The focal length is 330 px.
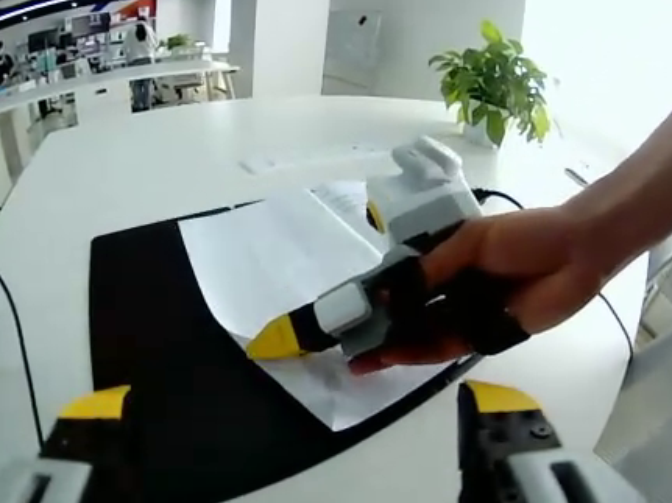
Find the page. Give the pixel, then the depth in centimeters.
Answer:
(276, 259), 33.2 centimeters

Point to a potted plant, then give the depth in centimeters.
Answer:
(496,87), 74.1 centimeters

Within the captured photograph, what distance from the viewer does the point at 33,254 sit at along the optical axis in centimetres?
27.1

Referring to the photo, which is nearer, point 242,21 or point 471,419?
point 471,419

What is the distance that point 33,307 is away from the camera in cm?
21.6

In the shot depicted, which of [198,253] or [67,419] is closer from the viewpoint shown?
[67,419]

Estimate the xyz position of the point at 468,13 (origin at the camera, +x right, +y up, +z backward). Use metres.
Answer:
(1.190, 1.965, -2.060)

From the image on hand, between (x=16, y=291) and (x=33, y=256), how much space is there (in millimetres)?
66

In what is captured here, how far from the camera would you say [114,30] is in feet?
9.736

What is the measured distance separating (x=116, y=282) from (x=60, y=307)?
6.6 cm

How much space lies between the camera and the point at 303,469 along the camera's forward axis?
172 mm

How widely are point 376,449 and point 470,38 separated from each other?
116.16 inches

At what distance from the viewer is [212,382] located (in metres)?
0.211

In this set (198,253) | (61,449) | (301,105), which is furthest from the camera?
(301,105)

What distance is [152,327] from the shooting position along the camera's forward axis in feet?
0.779

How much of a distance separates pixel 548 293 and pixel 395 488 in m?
0.148

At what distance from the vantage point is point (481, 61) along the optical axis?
762 millimetres

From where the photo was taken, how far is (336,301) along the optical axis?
19.6cm

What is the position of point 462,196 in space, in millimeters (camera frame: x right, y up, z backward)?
(83, 35, -201)
